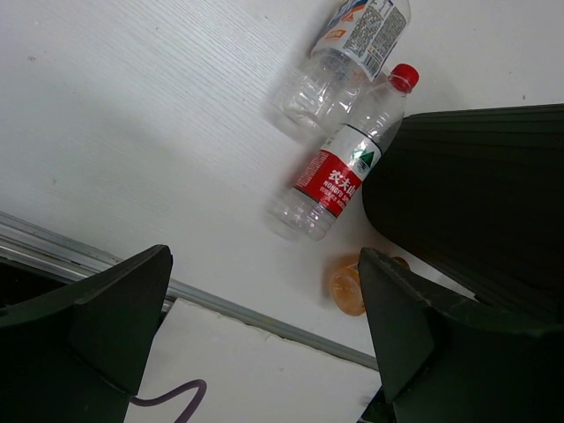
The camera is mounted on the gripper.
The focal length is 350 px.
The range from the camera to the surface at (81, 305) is 8.2 centimetres.
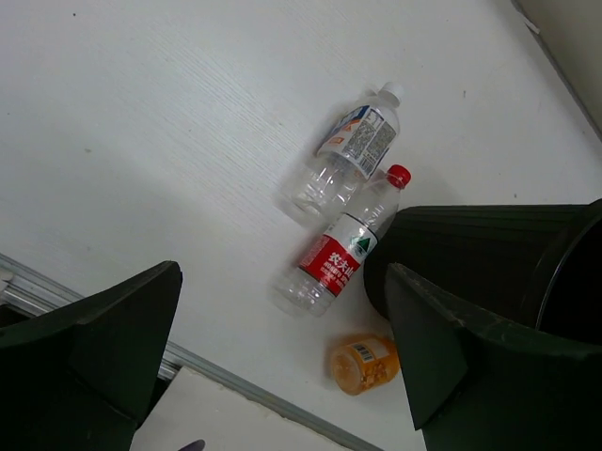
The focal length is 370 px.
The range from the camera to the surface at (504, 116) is 60.0 centimetres.
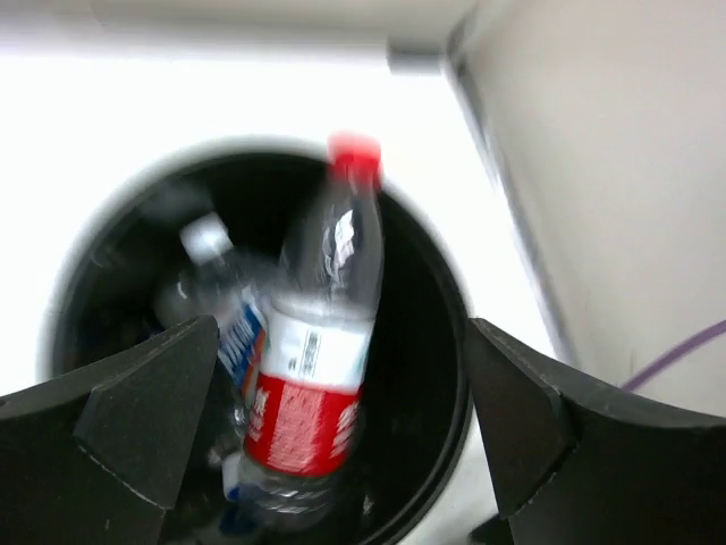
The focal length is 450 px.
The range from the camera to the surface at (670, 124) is 59.0 centimetres.
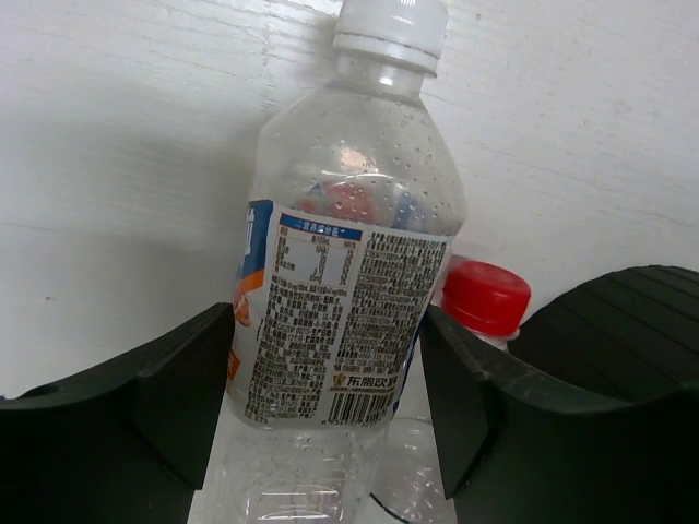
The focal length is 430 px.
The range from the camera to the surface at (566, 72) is 16.9 centimetres.
